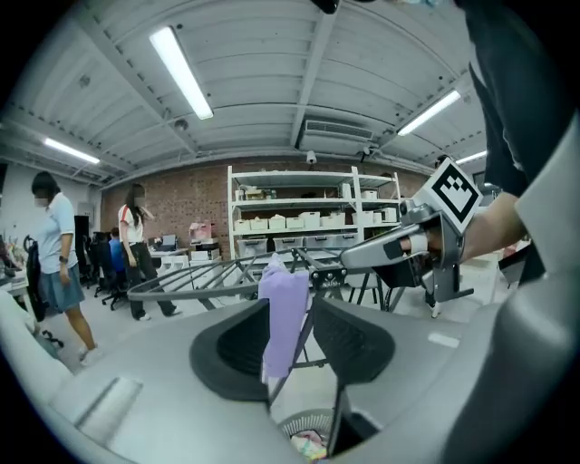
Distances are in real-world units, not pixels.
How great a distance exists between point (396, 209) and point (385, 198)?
781mm

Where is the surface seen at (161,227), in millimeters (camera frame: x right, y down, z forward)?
(-2655, -108, 2245)

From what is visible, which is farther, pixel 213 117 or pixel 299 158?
pixel 299 158

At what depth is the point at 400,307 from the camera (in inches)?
49.90

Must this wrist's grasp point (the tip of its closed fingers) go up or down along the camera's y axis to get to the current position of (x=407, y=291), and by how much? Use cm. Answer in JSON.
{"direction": "down", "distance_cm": 82.6}

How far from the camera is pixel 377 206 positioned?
2.487 meters

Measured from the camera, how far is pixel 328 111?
156.2 centimetres

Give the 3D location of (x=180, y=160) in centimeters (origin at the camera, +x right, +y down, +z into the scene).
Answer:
(-222.4, -146.8, 218.8)

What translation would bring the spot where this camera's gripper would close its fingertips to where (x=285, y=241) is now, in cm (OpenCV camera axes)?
(-5.2, 7.5, 175.8)

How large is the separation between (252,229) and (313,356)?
1606 millimetres

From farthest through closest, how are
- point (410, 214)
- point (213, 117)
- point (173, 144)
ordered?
point (173, 144) > point (213, 117) > point (410, 214)

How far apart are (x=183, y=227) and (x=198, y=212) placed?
455mm

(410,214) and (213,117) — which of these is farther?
(213,117)

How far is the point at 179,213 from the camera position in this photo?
2305 millimetres

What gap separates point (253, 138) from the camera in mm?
2365

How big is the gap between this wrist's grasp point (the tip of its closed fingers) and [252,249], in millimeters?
1881

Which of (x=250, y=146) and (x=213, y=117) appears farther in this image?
(x=250, y=146)

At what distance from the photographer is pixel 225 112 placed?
1598 millimetres

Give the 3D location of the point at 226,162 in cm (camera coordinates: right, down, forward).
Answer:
(-125.5, -138.8, 241.8)

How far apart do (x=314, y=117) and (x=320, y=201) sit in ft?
4.829

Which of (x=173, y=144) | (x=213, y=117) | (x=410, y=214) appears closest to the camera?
(x=410, y=214)

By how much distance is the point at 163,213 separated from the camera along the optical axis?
2.249 metres

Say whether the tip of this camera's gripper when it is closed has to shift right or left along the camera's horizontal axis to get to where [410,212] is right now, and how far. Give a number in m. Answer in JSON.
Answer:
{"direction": "right", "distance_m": 0.160}

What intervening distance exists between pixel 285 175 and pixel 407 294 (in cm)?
250.4

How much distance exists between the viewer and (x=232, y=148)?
2.394 metres

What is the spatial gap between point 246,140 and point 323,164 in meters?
1.645

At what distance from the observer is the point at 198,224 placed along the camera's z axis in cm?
190.0
